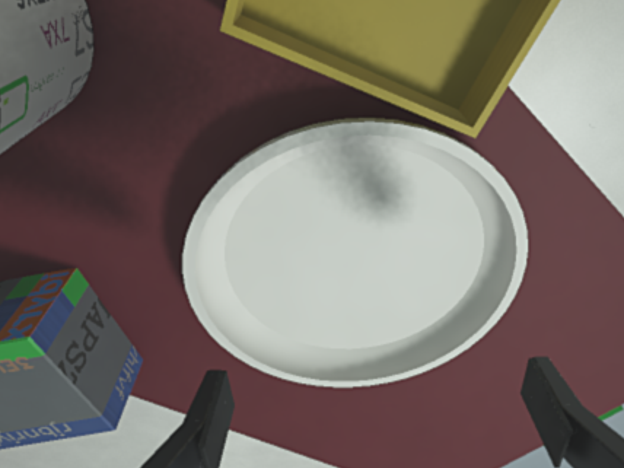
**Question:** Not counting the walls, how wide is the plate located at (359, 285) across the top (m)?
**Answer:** 0.144

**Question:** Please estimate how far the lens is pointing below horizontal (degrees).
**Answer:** 55

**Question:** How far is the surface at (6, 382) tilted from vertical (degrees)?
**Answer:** 90

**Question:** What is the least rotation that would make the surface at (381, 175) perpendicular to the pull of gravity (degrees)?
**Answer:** 0

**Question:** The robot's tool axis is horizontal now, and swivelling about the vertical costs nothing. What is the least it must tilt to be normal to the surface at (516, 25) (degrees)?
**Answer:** 1

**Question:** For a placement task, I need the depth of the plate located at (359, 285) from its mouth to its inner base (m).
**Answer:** 0.015

